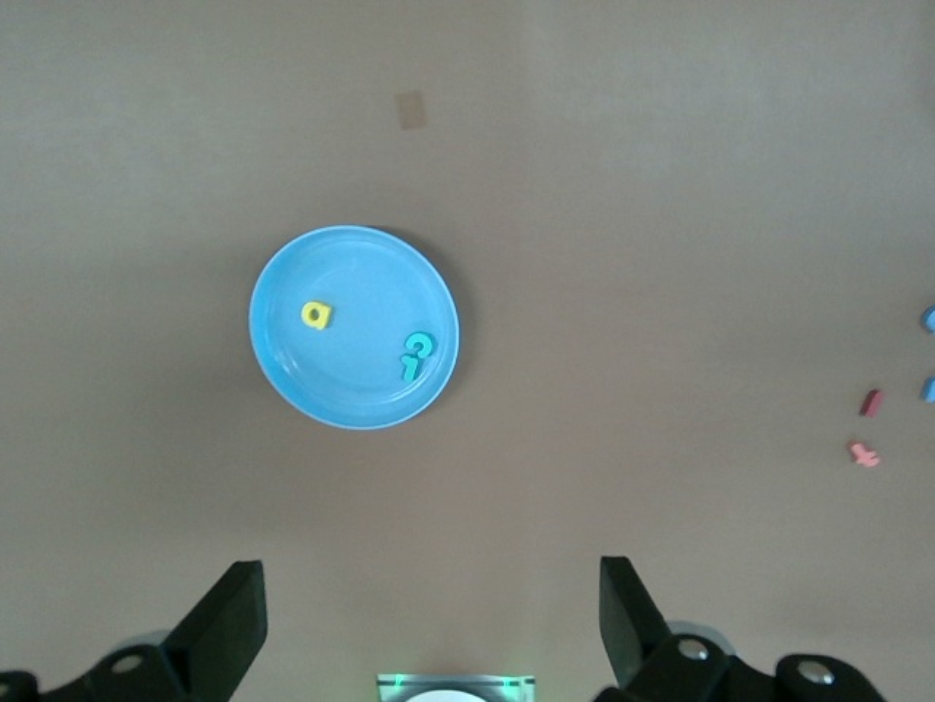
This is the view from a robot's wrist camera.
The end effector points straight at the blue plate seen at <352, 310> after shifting ten centimetres to the left and seven centimetres up.
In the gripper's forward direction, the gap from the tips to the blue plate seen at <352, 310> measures thirty-nine centimetres.
